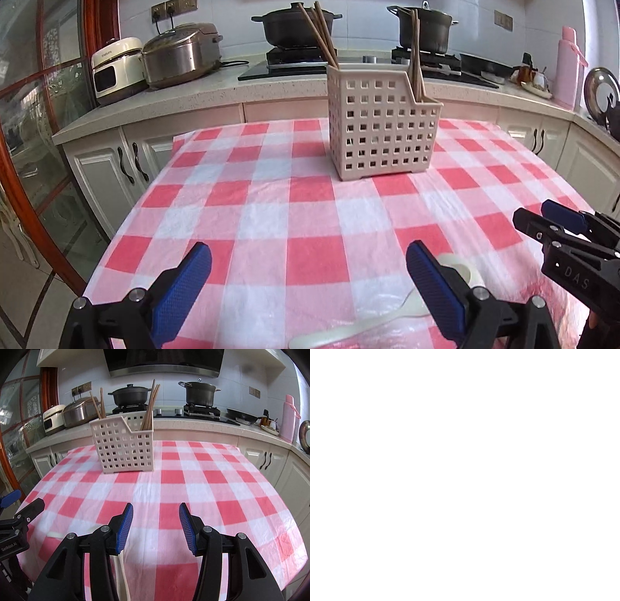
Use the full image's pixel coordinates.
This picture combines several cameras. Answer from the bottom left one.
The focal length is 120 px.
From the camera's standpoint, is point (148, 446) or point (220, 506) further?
point (148, 446)

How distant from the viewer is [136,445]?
0.269 meters

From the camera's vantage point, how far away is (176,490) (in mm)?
251

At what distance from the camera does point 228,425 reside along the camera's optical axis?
0.455 metres

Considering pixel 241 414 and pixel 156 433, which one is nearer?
pixel 156 433

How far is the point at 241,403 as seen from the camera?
2.620 feet

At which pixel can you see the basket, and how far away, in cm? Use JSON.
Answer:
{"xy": [126, 448], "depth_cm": 27.1}

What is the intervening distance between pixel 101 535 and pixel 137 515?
13.8 cm

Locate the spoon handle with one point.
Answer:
(53, 534)

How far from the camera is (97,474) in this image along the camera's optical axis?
1.034 feet

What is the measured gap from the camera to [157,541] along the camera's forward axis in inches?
6.34

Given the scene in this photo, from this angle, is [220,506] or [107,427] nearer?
[220,506]

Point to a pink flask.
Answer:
[289,417]

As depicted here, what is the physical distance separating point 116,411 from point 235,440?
69.5cm

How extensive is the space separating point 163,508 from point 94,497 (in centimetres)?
15.2

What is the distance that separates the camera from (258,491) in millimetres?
224

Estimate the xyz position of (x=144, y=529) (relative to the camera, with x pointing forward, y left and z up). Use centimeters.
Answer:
(17.8, 1.9, -8.4)

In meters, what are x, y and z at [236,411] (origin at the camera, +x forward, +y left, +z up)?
(0.704, -0.662, 0.535)

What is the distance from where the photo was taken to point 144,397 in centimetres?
63.5

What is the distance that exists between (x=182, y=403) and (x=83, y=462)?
93.3 cm
